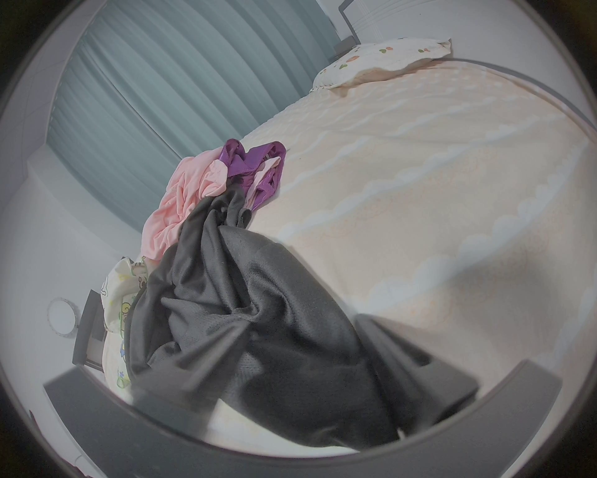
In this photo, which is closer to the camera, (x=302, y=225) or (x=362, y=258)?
(x=362, y=258)

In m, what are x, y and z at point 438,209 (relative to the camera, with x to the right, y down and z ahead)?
(0.090, -0.019, 0.082)

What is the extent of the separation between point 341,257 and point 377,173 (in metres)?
0.084

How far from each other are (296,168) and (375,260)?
16.6 cm

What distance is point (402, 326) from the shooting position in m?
0.063

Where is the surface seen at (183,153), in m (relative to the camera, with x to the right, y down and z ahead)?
(-1.094, -0.826, 1.226)

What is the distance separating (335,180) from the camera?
14.9 centimetres

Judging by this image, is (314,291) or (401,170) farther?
(401,170)

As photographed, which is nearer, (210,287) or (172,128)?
(210,287)

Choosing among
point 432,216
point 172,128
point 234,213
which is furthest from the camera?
point 172,128

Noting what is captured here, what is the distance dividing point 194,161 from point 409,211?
0.294 metres

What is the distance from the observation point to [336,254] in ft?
0.349

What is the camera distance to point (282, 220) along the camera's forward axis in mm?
160

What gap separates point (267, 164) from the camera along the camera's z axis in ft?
0.763

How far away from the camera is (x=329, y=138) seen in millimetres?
213

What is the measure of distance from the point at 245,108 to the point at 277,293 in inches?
59.30

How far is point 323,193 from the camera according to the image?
14.9cm

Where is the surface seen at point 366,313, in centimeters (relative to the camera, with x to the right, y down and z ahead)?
(3.6, 3.9, 7.6)

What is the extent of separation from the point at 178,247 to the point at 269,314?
0.173 meters

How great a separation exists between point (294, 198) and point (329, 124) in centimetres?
18.6

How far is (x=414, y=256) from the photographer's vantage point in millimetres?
78

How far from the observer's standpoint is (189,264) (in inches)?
6.59

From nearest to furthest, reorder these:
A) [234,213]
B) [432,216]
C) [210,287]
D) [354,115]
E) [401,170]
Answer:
[432,216], [401,170], [210,287], [234,213], [354,115]
